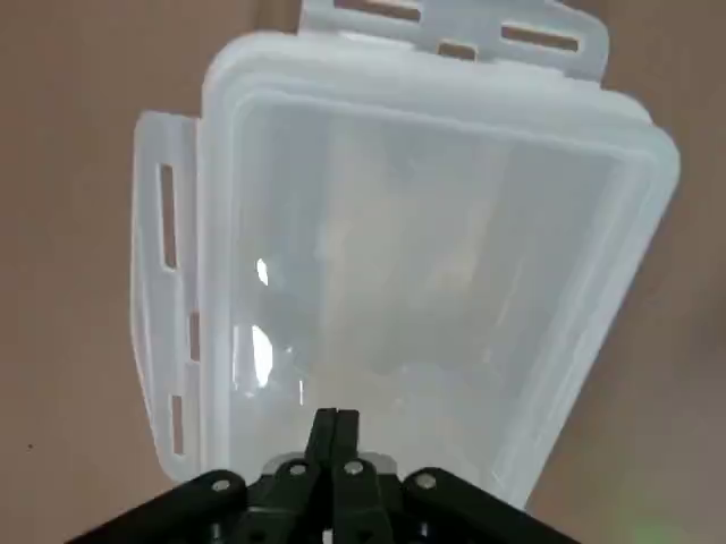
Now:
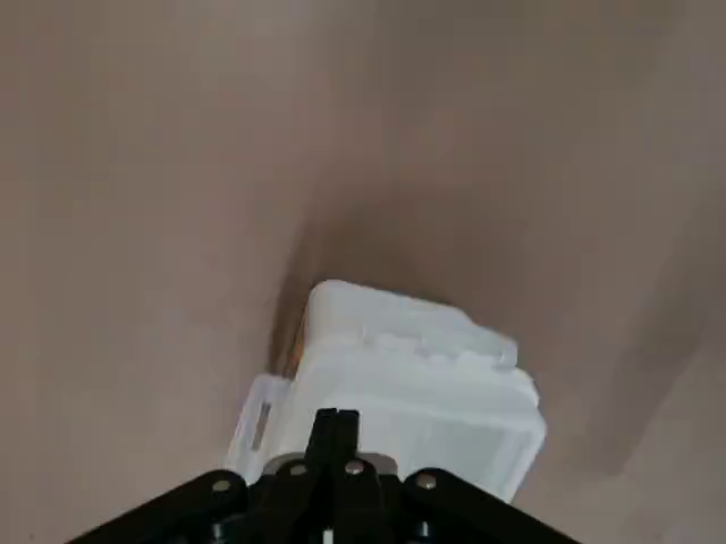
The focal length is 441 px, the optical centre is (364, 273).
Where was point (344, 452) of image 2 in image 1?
on the gripper
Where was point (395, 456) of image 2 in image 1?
[394, 237]
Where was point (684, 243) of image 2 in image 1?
out of view
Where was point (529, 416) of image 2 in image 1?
[648, 141]
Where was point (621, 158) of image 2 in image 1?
out of view
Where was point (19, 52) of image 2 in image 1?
out of view
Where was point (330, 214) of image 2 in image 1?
out of view
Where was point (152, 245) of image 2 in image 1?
[58, 35]
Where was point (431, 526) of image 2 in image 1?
on the gripper
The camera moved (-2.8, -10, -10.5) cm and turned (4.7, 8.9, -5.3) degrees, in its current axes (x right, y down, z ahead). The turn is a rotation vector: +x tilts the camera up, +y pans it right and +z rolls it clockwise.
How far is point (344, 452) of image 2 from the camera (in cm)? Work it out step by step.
Same point in image 1: it moves with the camera, so can't triangulate
Depth by eye ≈ 11.8 cm
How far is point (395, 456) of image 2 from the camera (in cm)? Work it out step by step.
Same point in image 1: (394, 237)
Lens distortion: small
With the camera's turn undone = (394, 237) rotated by (-4.7, -8.9, 5.3) degrees = (327, 273)
Parallax in y = 273 − 456 = -183 px
Pixels from centre = 273 − 273 = 0 px
Depth = (focal length × move down − pixels from centre × move ahead) / parallax = (441 × (-10) − 0 × (-10.5)) / (-183) = (-4410 − 0) / (-183) = -4410 / (-183) = 24.1 cm
